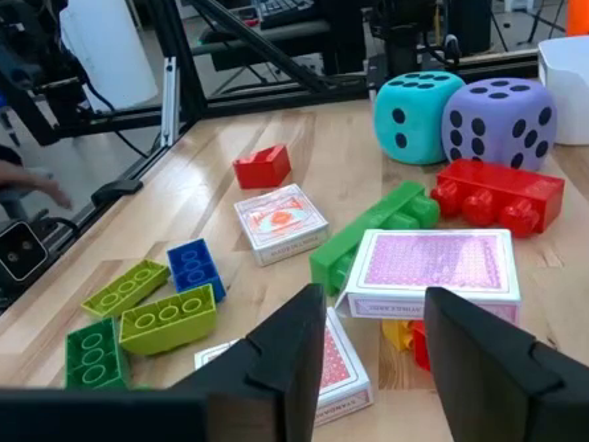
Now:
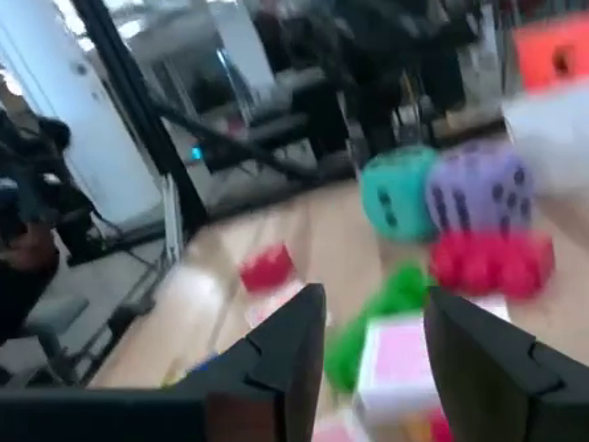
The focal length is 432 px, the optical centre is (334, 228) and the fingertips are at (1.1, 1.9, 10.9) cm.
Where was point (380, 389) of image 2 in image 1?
[367, 294]
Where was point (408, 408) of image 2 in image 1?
[391, 316]
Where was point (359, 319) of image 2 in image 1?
[352, 230]
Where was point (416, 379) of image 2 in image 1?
[406, 288]
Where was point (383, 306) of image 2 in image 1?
[379, 222]
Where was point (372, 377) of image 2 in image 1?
[361, 281]
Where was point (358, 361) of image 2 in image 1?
[348, 266]
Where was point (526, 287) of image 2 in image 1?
[527, 228]
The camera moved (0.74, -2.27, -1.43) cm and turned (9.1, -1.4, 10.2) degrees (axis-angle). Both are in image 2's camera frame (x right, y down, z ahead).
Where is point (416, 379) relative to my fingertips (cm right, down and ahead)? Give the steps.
In image 1: (406, 288)
Lens distortion: small
With the camera's turn undone = (406, 288) rotated by (-9.1, 1.4, -10.2) degrees = (436, 345)
Disparity in y = 345 - 379 = -34 px
Pixels from centre = 345 - 228 = 117 px
Depth = (focal length * move down - pixels from centre * move ahead) / disparity = (432 * (-2.27) - 117 * (-1.43)) / (-34) = (-980.64 - (-167.31)) / (-34) = -813.33 / (-34) = 23.9 cm
Right of the camera = (x - centre x) * depth / focal length = (416 - 334) * 23.9 / 432 = 4.5 cm
Down from the camera = (y - centre y) * depth / focal length = (379 - 228) * 23.9 / 432 = 8.4 cm
From the fingertips = (right, down, depth) - fingertips = (4.5, 8.4, 23.9) - (1.1, 1.9, 10.9) = (3.4, 6.5, 13.0) cm
Is that point where the fingertips would close? no
